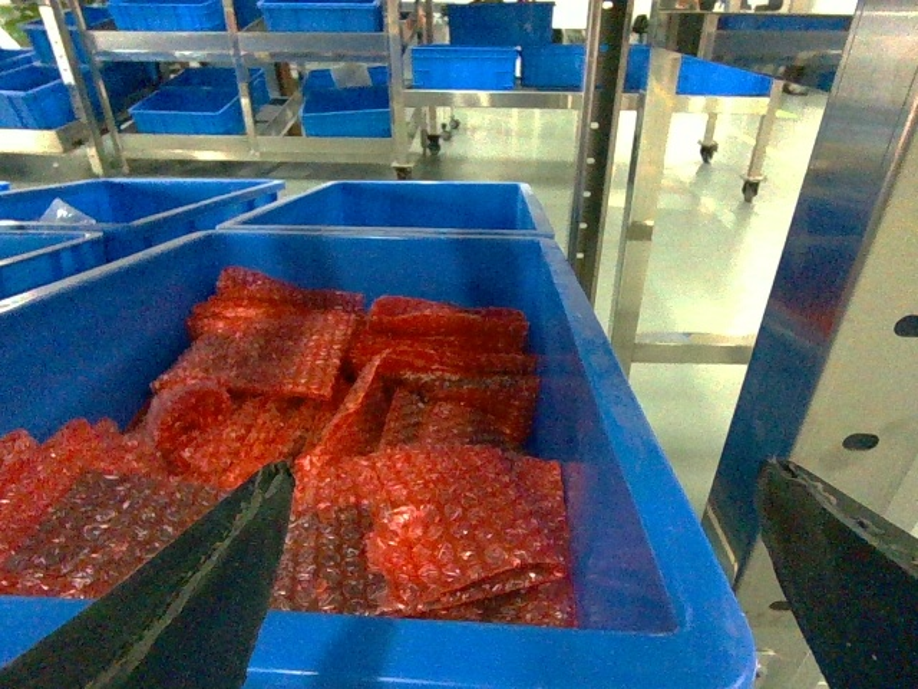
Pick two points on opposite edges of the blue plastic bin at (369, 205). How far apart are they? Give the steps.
Actual size: about 34.4 cm
Endpoints: (276, 203), (543, 209)
Size in the image = sqrt((543 - 276)^2 + (209 - 203)^2) = 267 px
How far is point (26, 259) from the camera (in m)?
0.465
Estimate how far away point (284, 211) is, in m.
0.742
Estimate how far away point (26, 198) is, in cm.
84.6
